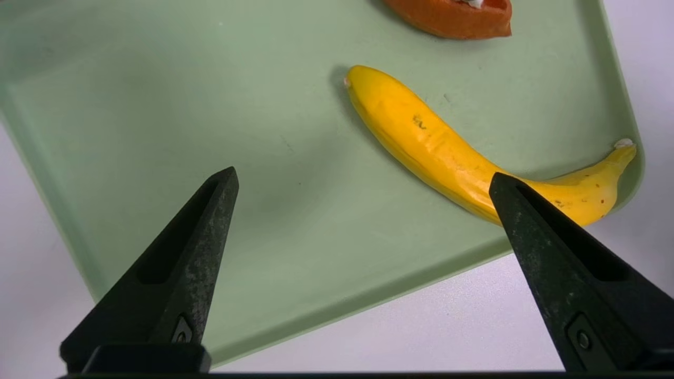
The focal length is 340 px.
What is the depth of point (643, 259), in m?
0.25
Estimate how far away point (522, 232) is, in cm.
10.1
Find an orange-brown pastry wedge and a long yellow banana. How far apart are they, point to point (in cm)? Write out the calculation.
Orange-brown pastry wedge: pixel (453, 19), depth ≈ 19.3 cm
Long yellow banana: pixel (437, 147), depth ≈ 19.4 cm
Offset in the image plane ≈ 7.4 cm
Depth offset = 19.4 - 19.3 = 0.1 cm
Straight-line distance = √(offset in the image plane² + depth offset²) = √(7.4² + 0.1²) = 7.4 cm
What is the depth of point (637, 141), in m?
0.23
